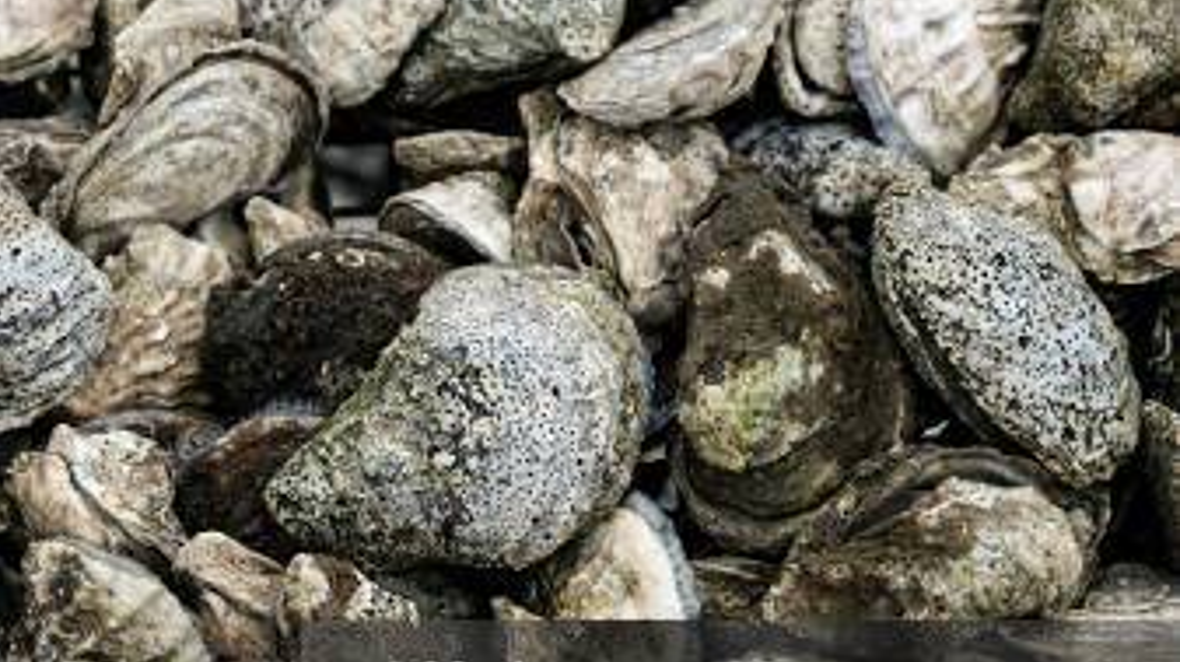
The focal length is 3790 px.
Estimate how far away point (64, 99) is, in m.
0.943
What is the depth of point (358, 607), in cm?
82.8
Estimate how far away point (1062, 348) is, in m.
0.845
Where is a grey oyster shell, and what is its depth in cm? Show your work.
Position in the image: (477, 429)
Edge pixels: (299, 537), (635, 334)
Size in the image = sqrt((635 - 299)^2 + (537 - 334)^2) = 393 px
Physical size: about 8.7 cm
Depth = focal length * physical size / size in the image = 3790 * 8.7 / 393 = 83.9 cm
